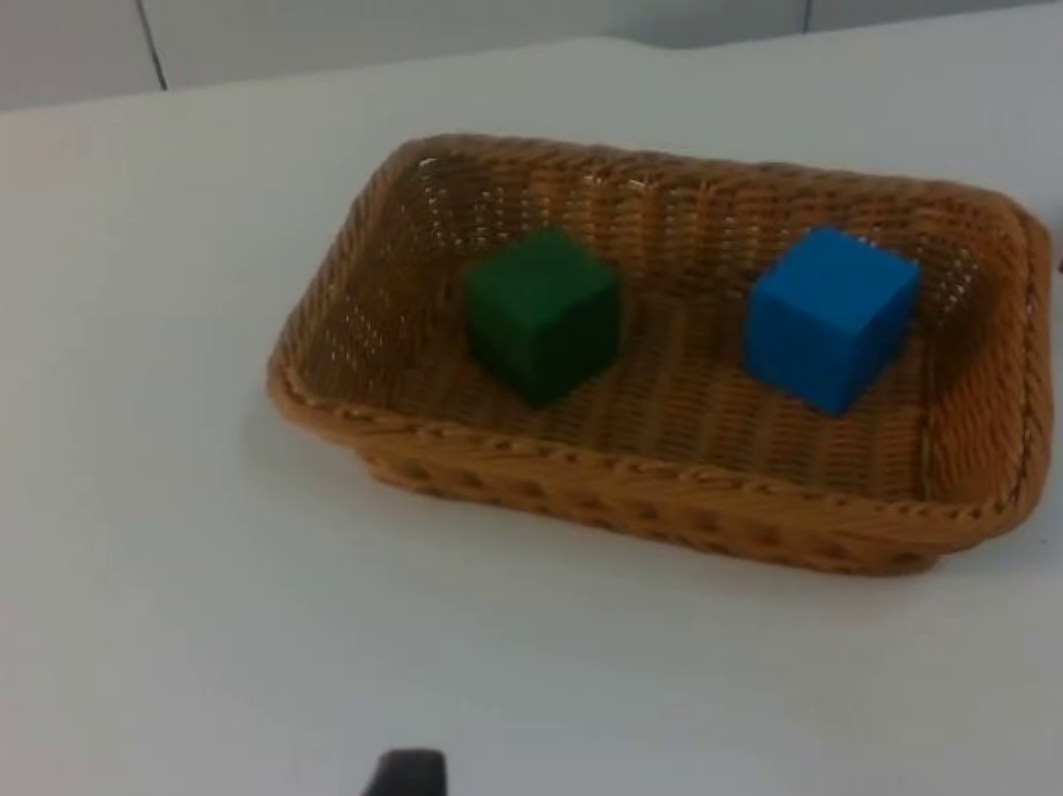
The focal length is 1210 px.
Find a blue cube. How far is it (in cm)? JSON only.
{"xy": [830, 311], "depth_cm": 48.5}
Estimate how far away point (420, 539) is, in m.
0.503
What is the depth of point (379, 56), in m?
0.735
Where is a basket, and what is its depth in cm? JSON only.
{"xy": [676, 446], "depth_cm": 51.5}
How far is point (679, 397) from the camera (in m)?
0.534
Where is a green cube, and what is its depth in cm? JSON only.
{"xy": [543, 298], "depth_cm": 50.3}
